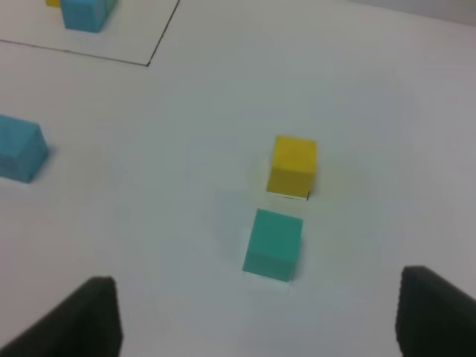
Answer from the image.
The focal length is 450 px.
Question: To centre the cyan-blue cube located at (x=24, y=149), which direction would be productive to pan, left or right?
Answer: left

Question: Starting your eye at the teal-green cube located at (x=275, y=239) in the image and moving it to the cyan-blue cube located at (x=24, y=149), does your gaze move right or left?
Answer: left

